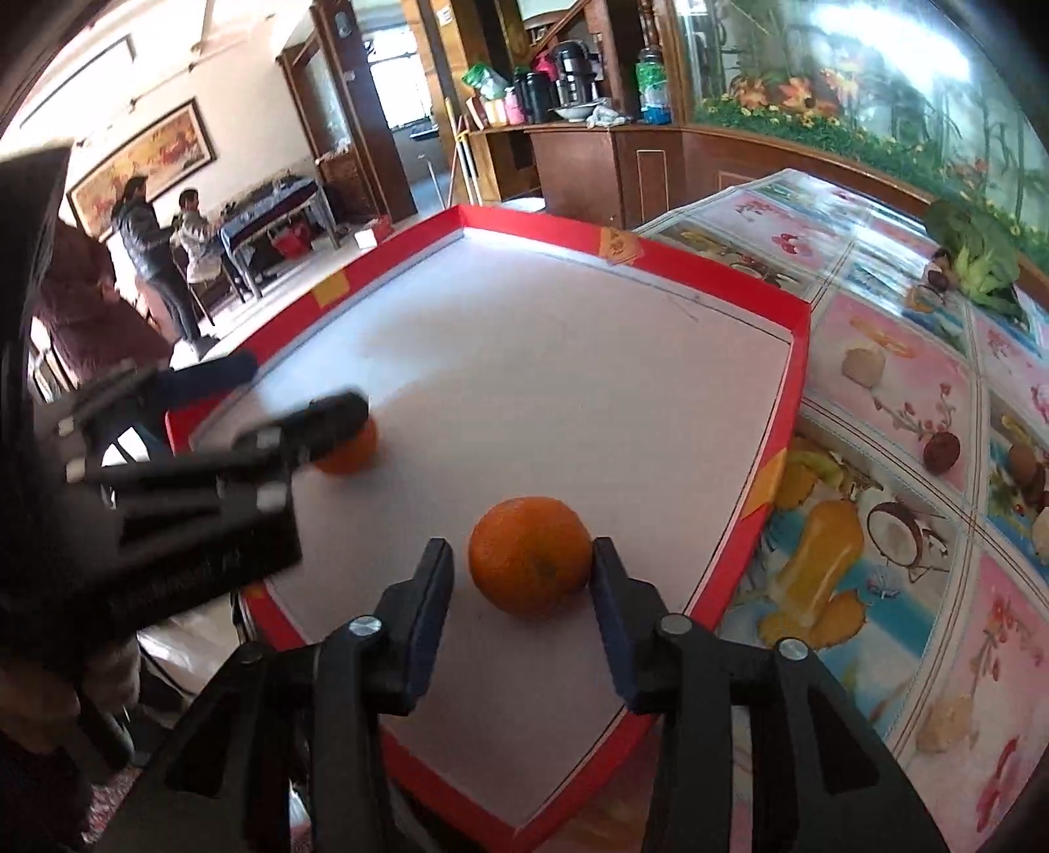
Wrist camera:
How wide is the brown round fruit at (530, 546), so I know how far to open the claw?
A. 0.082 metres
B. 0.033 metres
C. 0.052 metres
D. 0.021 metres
B.
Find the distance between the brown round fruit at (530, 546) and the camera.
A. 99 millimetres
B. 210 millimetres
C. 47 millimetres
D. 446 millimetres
A.
